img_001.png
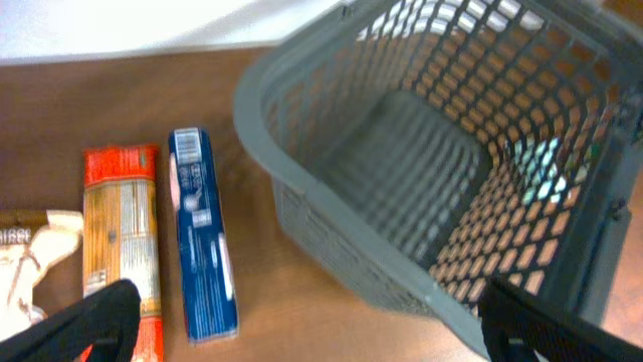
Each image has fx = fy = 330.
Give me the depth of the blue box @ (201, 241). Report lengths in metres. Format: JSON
{"value_m": 0.388}
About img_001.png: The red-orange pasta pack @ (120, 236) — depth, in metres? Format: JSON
{"value_m": 0.412}
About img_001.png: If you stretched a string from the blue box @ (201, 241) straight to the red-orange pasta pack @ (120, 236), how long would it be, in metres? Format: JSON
{"value_m": 0.116}
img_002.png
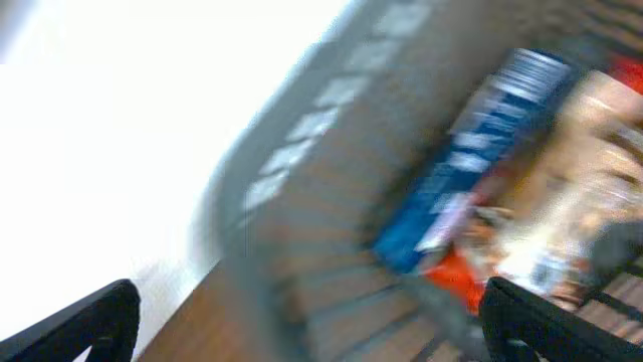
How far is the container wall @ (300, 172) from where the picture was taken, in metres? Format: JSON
{"value_m": 0.323}
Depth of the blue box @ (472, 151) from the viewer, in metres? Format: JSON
{"value_m": 0.338}
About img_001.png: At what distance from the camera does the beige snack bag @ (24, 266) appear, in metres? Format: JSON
{"value_m": 0.383}
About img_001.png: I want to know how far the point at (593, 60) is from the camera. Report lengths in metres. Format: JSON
{"value_m": 0.401}
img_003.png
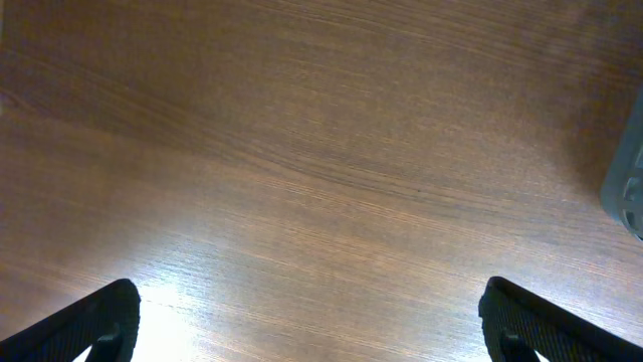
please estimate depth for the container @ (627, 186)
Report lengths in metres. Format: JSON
{"value_m": 0.300}
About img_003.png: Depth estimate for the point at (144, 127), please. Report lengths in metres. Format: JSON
{"value_m": 0.380}
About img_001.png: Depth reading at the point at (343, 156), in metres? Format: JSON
{"value_m": 0.530}
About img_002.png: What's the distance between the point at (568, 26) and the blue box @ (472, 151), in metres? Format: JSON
{"value_m": 0.191}
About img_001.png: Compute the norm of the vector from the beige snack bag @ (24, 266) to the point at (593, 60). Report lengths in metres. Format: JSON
{"value_m": 0.734}
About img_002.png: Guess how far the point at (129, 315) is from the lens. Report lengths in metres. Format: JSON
{"value_m": 0.082}
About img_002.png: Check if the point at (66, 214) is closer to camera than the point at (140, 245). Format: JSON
{"value": true}
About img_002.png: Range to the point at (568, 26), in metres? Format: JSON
{"value_m": 0.366}
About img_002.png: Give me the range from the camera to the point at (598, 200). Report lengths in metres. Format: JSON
{"value_m": 0.289}
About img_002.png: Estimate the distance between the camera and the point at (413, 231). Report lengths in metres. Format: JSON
{"value_m": 0.350}
